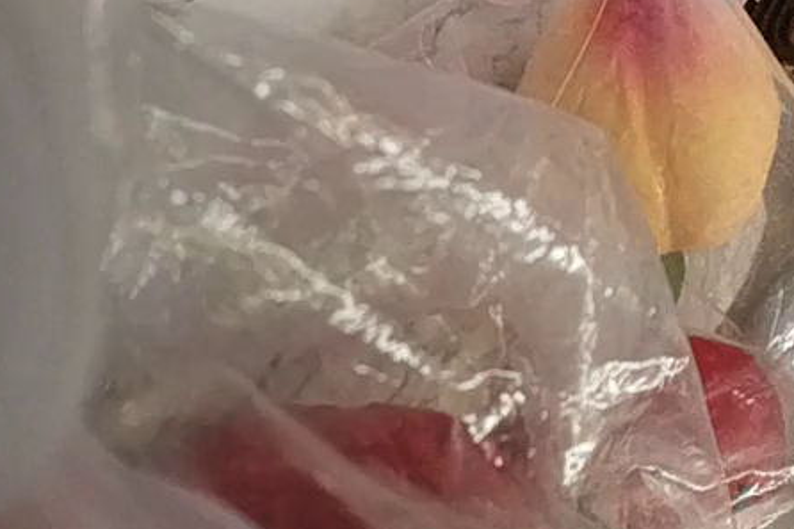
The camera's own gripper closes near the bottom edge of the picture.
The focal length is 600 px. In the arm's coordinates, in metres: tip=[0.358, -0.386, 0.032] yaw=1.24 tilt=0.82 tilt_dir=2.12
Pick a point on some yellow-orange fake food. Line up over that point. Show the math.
Yellow-orange fake food: at (645, 52)
Spot straight below the gripper: (268, 489)
Gap right in the image ≈ 0.069 m
Gap up in the image ≈ 0.094 m
Image right, in the arm's axes = (cos(yaw), sin(yaw)) = (cos(1.24), sin(1.24)) = (0.325, 0.946)
Image up, in the arm's axes = (-sin(yaw), cos(yaw)) = (-0.946, 0.325)
Move = gap right · image right + gap up · image up = 0.069 · (0.325, 0.946) + 0.094 · (-0.946, 0.325) = (-0.066, 0.096) m
Target = tip + move = (0.358, -0.386) + (-0.066, 0.096) = (0.292, -0.290) m
Distance to move = √((-0.066)² + 0.096²) = 0.116 m
Lined up already (within 0.02 m)? 0.116 ≥ 0.02, so no
